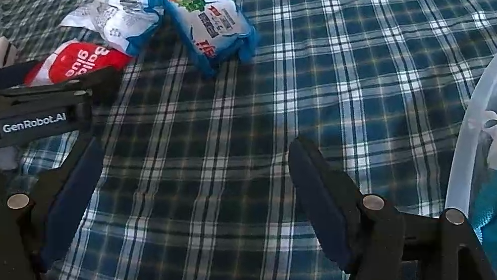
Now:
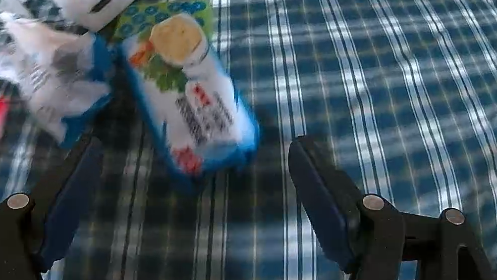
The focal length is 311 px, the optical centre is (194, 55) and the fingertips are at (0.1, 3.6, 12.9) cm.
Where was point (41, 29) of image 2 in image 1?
out of view
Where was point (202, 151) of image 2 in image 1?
[215, 41]
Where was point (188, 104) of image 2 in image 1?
[206, 16]
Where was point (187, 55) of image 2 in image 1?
out of view
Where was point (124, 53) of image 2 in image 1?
out of view
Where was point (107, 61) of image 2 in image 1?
[156, 0]
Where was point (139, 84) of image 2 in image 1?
[175, 9]
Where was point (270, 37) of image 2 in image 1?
out of view
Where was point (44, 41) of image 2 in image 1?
out of view
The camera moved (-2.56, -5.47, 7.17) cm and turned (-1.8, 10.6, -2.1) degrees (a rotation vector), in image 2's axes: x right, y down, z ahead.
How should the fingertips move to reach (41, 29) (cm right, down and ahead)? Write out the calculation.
Same point in image 1: out of view, so can't triangulate
Depth ~ 17.1 cm
Right of the camera ~ -9.2 cm
Down from the camera ~ -1.5 cm
From the fingertips = (right, down, depth) - fingertips = (-9.2, -1.5, 17.1) - (0.1, 3.6, 12.9) = (-9.3, -5.1, 4.2) cm
Would closing now pinch that exact spot? no
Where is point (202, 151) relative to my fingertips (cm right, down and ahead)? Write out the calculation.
Same point in image 1: (215, 41)
Lens distortion: small
Corrected for the turn = (215, 41) rotated by (1.8, -10.6, 2.1) degrees = (158, 31)
Parallax in y = 31 - 151 = -120 px
Pixels from centre = 31 - 55 = -24 px
Depth = (focal length * move down - pixels from centre * move ahead) / parallax = (311 * (-5.47) - (-24) * 7.17) / (-120) = (-1701.17 - (-172.08)) / (-120) = -1529.09 / (-120) = 12.7 cm
Right of the camera ~ 0.4 cm
Down from the camera ~ 4.1 cm
From the fingertips = (right, down, depth) - fingertips = (0.4, 4.1, 12.7) - (0.1, 3.6, 12.9) = (0.3, 0.5, -0.2) cm
Would closing now pinch that exact spot? yes
